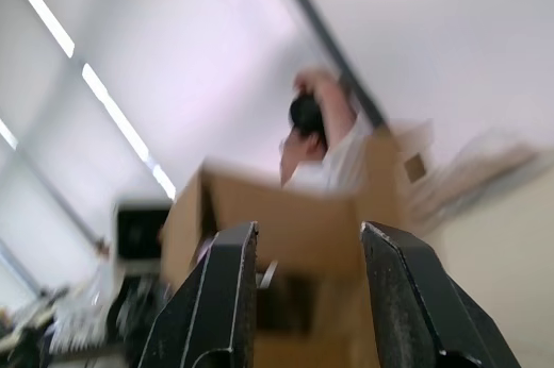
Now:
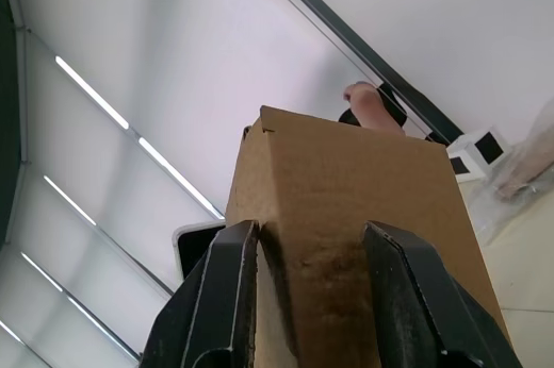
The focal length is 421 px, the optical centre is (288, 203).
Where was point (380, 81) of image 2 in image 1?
[340, 72]
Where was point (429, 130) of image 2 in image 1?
[372, 133]
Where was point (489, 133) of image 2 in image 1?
[418, 154]
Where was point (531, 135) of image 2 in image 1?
[452, 165]
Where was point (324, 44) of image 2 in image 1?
[293, 24]
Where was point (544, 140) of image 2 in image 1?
[461, 173]
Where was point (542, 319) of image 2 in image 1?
hidden
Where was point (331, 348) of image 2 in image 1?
moved
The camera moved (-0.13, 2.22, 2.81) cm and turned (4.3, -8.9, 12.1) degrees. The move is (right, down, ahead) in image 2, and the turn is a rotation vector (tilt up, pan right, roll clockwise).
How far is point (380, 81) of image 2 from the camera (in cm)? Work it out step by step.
Match in image 1: (340, 72)
Lens distortion: small
With the camera's turn undone = (340, 72) rotated by (-4.3, 8.9, -12.1) degrees = (380, 88)
Shift in y = 88 - 81 = 7 px, too small to triangulate
Estimated depth ≈ 121.2 cm
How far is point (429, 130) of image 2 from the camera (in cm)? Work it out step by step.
Match in image 1: (372, 133)
Lens distortion: small
With the camera's turn undone = (372, 133) rotated by (-4.3, 8.9, -12.1) degrees = (427, 139)
Shift in y = 139 - 130 = 9 px, too small to triangulate
Estimated depth ≈ 119.9 cm
